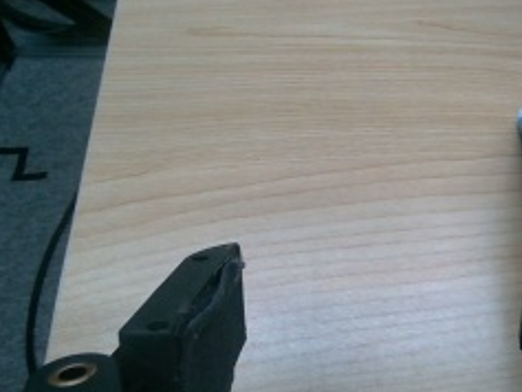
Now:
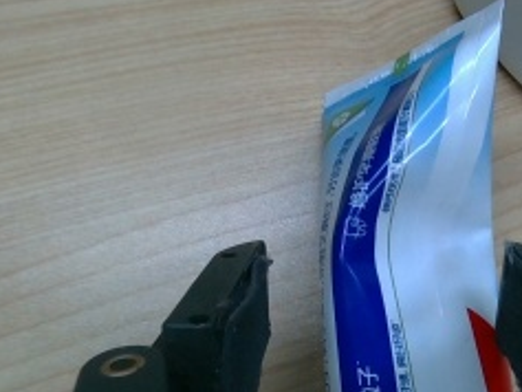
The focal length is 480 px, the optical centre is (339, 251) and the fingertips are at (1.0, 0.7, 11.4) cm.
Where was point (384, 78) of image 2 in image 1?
out of view
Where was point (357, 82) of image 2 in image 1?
out of view
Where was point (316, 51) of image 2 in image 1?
[510, 87]
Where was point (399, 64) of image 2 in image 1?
out of view
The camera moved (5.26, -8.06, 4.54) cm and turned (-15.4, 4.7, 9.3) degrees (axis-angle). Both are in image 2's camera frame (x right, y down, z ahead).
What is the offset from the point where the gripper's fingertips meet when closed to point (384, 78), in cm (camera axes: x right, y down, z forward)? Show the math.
In image 1: out of view, so can't triangulate
Depth by eye ≈ 13.0 cm
Right of the camera = (x - centre x) × depth / focal length = (384 - 339) × 13.0 / 480 = 1.2 cm
Down from the camera = (y - centre y) × depth / focal length = (78 - 251) × 13.0 / 480 = -4.7 cm
Offset = (right, down, depth) - fingertips = (1.2, -4.7, 13.0) - (1.0, 0.7, 11.4) = (0.2, -5.4, 1.6) cm
Is that point where the fingertips would close? no
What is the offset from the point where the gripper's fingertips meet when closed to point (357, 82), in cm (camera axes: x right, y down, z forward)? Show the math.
In image 1: out of view, so can't triangulate
Depth by eye ≈ 14.2 cm
Right of the camera = (x - centre x) × depth / focal length = (357 - 339) × 14.2 / 480 = 0.5 cm
Down from the camera = (y - centre y) × depth / focal length = (82 - 251) × 14.2 / 480 = -5.0 cm
Offset = (right, down, depth) - fingertips = (0.5, -5.0, 14.2) - (1.0, 0.7, 11.4) = (-0.5, -5.7, 2.8) cm
Is that point where the fingertips would close? no
